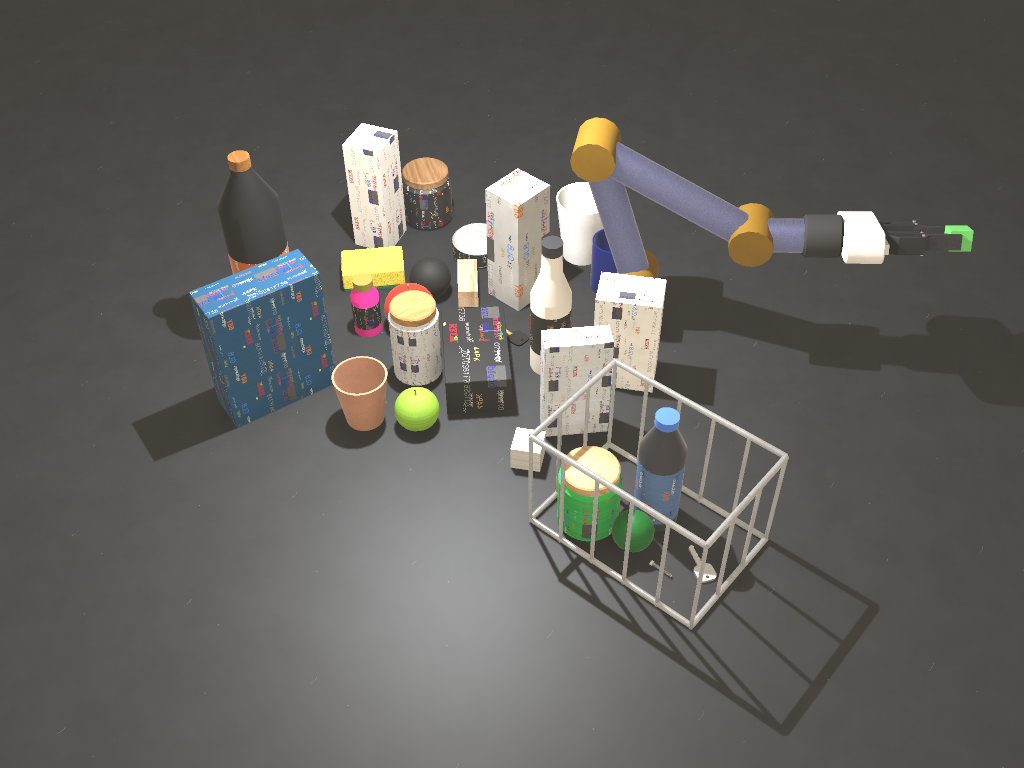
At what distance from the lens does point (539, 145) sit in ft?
6.97

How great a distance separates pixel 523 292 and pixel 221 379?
1.615 ft

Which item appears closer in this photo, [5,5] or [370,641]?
[370,641]

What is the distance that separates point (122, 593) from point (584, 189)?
949 millimetres

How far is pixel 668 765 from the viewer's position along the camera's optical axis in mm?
1253

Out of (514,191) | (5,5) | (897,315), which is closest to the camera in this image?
(514,191)

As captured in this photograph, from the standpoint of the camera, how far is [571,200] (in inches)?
73.11

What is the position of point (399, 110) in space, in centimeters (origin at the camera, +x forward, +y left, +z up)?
(221.5, 22.2, 54.0)

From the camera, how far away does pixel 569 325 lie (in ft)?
5.37

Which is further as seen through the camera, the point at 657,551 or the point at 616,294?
the point at 616,294

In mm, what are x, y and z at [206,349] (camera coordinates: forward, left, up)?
(1566, 426, 48)

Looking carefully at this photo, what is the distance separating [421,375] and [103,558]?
50.3 centimetres

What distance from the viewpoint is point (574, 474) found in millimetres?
1413

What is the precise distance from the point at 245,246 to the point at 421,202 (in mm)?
381

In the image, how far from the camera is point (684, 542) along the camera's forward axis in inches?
57.82

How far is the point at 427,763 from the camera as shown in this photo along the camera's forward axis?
125.6cm

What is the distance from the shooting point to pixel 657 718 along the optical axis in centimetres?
129.3
